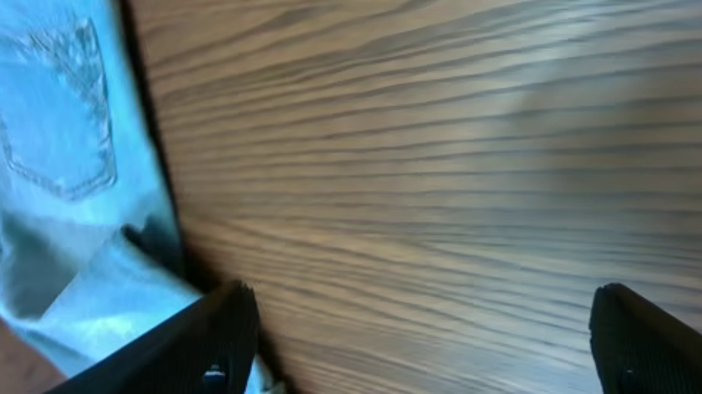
Q1. The denim seen at 59,174, left or right of the fingertips, and how much?
A1. 265 mm left

Q2. Where along the depth axis is the denim seen at 59,174, counting from the camera?
A2. around 344 mm

